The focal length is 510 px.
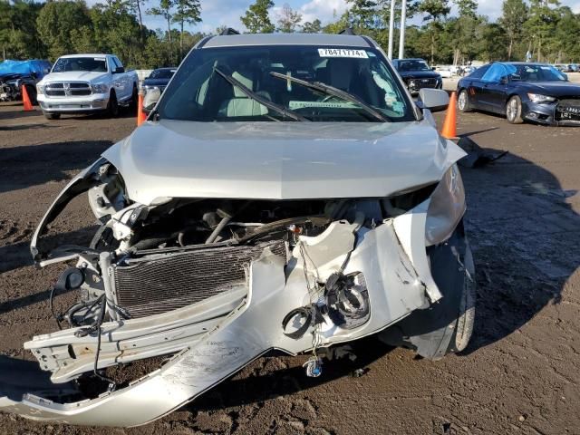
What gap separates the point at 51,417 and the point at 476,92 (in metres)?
14.8

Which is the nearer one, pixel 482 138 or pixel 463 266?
pixel 463 266

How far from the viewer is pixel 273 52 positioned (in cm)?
392

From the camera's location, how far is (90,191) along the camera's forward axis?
2992mm

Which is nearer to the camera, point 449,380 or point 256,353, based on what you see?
point 256,353

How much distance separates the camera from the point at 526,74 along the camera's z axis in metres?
13.3

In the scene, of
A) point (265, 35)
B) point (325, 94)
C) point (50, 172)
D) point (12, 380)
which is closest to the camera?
point (12, 380)

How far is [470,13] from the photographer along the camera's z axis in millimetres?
43938

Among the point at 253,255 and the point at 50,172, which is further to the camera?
the point at 50,172

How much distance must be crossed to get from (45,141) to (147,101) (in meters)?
7.93

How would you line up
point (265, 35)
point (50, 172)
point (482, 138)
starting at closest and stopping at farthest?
point (265, 35), point (50, 172), point (482, 138)

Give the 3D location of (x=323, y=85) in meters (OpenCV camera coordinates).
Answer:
(0.24, -0.92, 3.53)

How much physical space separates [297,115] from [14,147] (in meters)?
8.92

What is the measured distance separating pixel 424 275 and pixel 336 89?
1.77 meters

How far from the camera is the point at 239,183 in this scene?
2145 millimetres

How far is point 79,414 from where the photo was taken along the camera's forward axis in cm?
212

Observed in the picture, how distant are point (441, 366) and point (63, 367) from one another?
2082 millimetres

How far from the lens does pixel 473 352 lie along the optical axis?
316cm

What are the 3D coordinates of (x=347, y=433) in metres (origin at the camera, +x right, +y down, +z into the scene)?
(0.29, 1.07, 2.52)

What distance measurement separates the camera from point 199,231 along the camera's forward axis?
2.72 m

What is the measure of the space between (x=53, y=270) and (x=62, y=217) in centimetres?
152

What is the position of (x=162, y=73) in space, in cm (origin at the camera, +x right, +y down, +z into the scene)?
(-464, -523, 1852)

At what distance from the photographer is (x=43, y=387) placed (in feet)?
8.22
